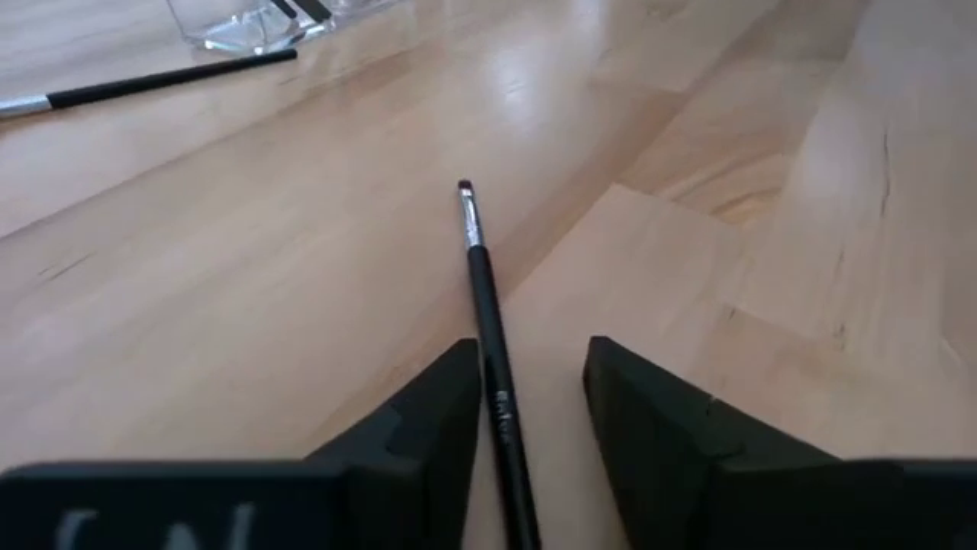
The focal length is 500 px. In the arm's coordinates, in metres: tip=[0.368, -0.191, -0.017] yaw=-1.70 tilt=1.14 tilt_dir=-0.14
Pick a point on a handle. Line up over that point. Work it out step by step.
Handle: pixel (499, 411)
Going straight down, the gripper lands at: (536, 376)
Offset right in the image ≈ -0.008 m
Offset up in the image ≈ -0.012 m
Image right, in the arm's axes = (cos(yaw), sin(yaw)) = (cos(-1.70), sin(-1.70)) = (-0.129, -0.992)
Image up, in the arm's axes = (-sin(yaw), cos(yaw)) = (0.992, -0.129)
Move = offset right × image right + offset up × image up = -0.008 × (-0.129, -0.992) + (-0.012) × (0.992, -0.129) = (-0.011, 0.009) m
Target = tip + move = (0.368, -0.191) + (-0.011, 0.009) = (0.357, -0.182) m
Length of the move = √((-0.011)² + 0.009²) = 0.014 m
Already lined up (within 0.02 m)? 0.014 < 0.02, so yes
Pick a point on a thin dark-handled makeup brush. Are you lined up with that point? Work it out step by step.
Thin dark-handled makeup brush: pixel (487, 306)
Going straight down, the gripper lands at: (536, 376)
Offset right in the image ≈ -0.011 m
Offset up in the image ≈ 0.017 m
Image right, in the arm's axes = (cos(yaw), sin(yaw)) = (cos(-1.70), sin(-1.70)) = (-0.129, -0.992)
Image up, in the arm's axes = (-sin(yaw), cos(yaw)) = (0.992, -0.129)
Move = offset right × image right + offset up × image up = -0.011 × (-0.129, -0.992) + 0.017 × (0.992, -0.129) = (0.018, 0.009) m
Target = tip + move = (0.368, -0.191) + (0.018, 0.009) = (0.386, -0.182) m
Length of the move = √(0.018² + 0.009²) = 0.02012 m
Lined up (within 0.02 m)? 0.02012 ≥ 0.02, so no
